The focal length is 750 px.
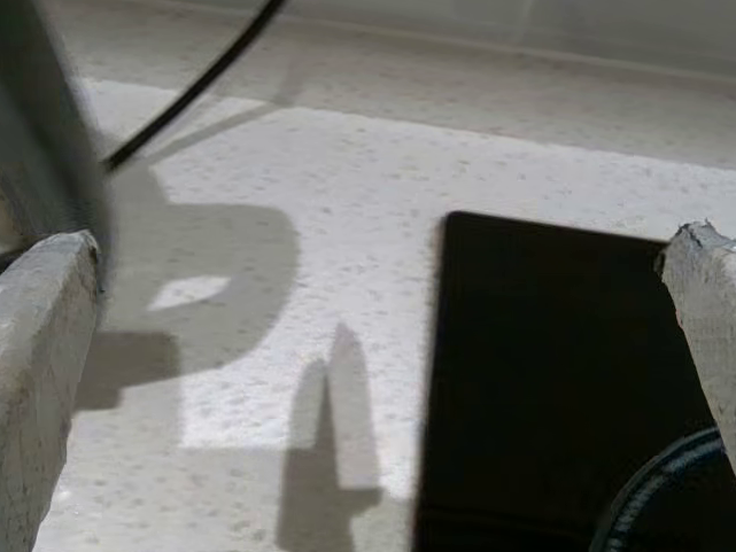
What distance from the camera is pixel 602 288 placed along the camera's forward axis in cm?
36.1

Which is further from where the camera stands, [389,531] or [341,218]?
[341,218]

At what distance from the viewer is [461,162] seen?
387 mm

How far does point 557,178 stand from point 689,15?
0.311 feet

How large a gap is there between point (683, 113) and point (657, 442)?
0.526 feet

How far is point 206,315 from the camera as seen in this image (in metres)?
0.335

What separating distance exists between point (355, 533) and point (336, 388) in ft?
0.202

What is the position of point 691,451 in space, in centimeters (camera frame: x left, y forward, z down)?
(-13.4, 31.9, 7.3)

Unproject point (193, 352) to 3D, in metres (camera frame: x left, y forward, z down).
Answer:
(0.077, 0.325, 0.034)

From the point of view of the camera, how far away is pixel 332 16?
0.334 meters

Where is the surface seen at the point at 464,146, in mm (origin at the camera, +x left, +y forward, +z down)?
(-49, 391, -67)

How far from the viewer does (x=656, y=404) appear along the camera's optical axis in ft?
1.086

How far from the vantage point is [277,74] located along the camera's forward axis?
1.186 ft

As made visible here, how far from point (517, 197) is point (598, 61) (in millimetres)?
74

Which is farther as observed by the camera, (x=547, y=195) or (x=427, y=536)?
(x=547, y=195)

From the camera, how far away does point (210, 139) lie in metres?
0.383

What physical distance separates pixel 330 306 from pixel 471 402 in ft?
0.249

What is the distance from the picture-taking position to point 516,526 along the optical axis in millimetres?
296

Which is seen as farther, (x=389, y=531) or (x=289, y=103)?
(x=289, y=103)

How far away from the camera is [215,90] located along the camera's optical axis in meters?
0.370

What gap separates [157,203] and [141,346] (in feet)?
0.255
